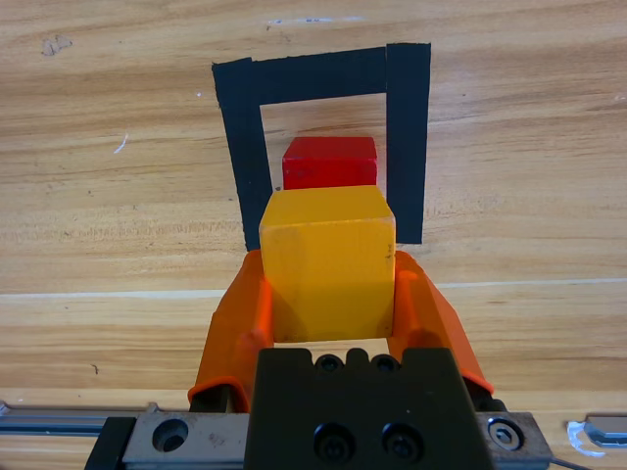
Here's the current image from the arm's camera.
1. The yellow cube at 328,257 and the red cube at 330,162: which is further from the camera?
The red cube.
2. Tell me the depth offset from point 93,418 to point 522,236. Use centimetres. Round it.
-10 cm.
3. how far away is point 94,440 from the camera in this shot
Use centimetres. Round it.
33 cm.
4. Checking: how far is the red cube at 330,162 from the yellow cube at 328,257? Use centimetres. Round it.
6 cm.
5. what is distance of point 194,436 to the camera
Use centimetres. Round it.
8 cm.
